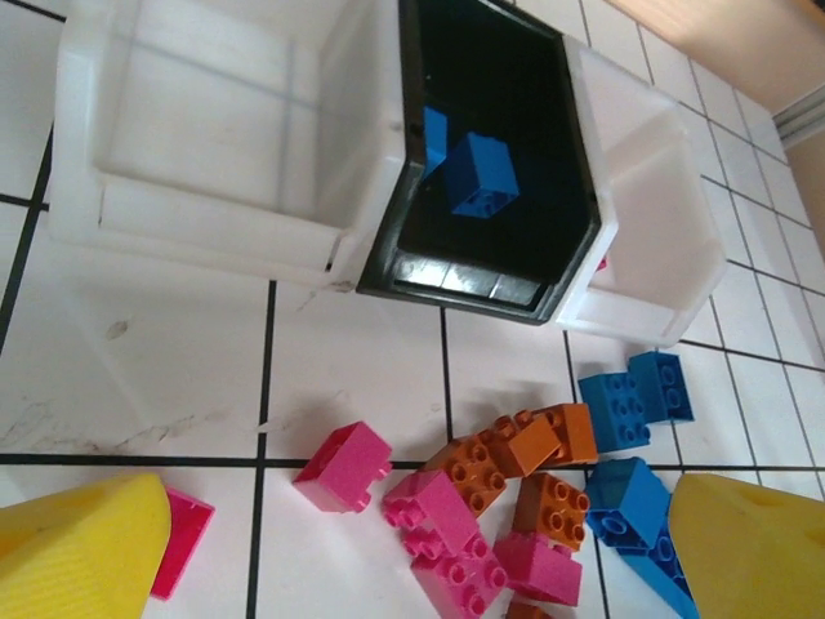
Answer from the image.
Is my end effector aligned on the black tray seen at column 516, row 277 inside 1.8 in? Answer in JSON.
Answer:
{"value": false}
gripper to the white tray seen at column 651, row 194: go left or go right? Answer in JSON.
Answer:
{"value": "right"}
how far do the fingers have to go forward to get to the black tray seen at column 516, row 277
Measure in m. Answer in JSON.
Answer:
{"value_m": 0.18}
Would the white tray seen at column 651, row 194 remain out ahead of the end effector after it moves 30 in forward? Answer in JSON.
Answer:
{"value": false}
